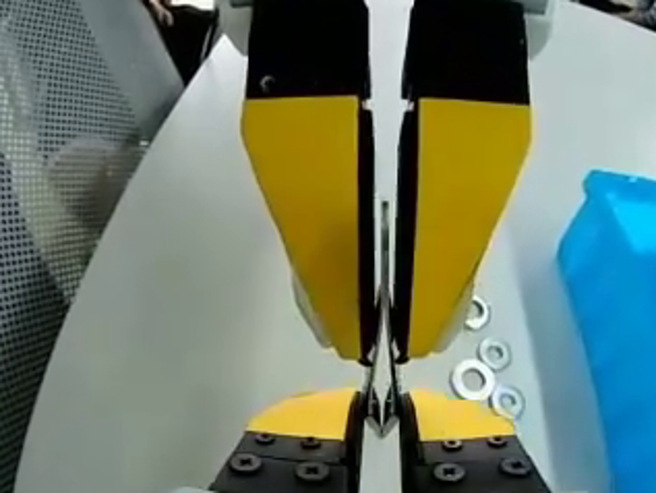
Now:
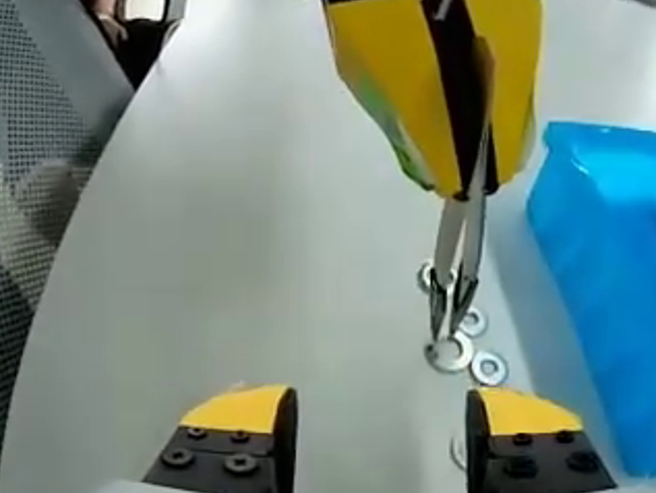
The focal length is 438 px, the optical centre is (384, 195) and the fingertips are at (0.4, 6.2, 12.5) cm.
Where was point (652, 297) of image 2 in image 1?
out of view
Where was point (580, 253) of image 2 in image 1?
[604, 302]
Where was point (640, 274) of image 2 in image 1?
out of view
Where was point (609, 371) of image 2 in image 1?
[617, 417]
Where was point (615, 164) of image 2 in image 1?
[646, 215]
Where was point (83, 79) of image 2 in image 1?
[133, 65]
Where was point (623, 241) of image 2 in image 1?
[645, 293]
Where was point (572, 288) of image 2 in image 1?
[592, 335]
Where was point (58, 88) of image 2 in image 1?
[109, 73]
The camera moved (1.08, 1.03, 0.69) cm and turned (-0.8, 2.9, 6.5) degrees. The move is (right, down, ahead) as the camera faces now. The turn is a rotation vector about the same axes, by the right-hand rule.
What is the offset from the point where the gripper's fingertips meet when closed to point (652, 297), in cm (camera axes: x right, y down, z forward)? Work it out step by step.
In image 1: out of view, so can't triangulate
Estimated depth ≈ 13.2 cm
Right of the camera ≈ 9.6 cm
Down from the camera ≈ 3.6 cm
From the fingertips = (right, down, depth) − fingertips = (9.6, 3.6, 13.2) − (0.4, 6.2, 12.5) = (9.2, -2.6, 0.7) cm
Would the fingertips close on that exact spot? no
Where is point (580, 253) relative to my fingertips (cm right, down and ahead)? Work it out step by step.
In image 1: (604, 302)
Lens distortion: too large to triangulate
Estimated depth ≈ 17.9 cm
Right of the camera ≈ 8.7 cm
Down from the camera ≈ 2.6 cm
From the fingertips = (right, down, depth) − fingertips = (8.7, 2.6, 17.9) − (0.4, 6.2, 12.5) = (8.3, -3.6, 5.4) cm
Would the fingertips close on that exact spot? no
